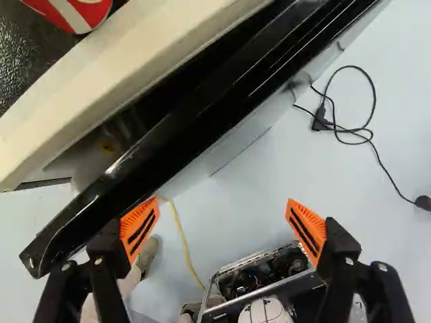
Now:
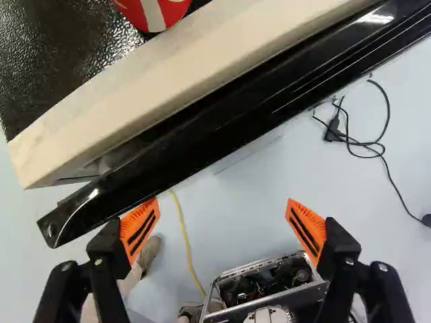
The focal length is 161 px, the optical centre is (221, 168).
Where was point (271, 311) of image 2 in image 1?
[265, 301]
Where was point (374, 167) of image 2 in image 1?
[363, 154]
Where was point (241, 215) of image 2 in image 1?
[235, 210]
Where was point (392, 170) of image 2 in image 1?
[382, 155]
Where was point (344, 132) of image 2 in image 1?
[331, 121]
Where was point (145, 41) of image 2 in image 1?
[78, 41]
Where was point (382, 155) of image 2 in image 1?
[370, 140]
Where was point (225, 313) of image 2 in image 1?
[222, 307]
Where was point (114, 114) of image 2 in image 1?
[55, 115]
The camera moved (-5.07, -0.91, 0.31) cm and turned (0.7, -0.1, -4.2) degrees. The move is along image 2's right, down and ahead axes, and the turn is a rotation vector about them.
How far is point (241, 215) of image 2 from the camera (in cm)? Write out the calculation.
Match in image 1: (235, 210)
Lens distortion: small
Corrected for the turn = (235, 210) rotated by (-0.7, 0.1, 4.2) degrees = (232, 213)
Parallax in x = 232 - 241 = -9 px, too small to triangulate
Depth by eye ~ 92.5 cm
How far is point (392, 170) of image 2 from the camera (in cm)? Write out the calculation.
Match in image 1: (382, 155)
Lens distortion: too large to triangulate
Depth by eye ~ 82.6 cm
